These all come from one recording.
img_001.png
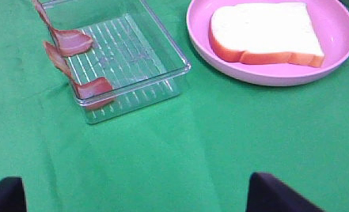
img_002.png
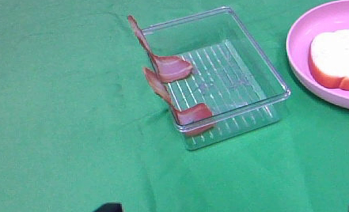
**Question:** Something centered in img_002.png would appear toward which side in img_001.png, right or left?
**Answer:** left

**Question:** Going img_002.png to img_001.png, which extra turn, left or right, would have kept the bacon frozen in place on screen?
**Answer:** left

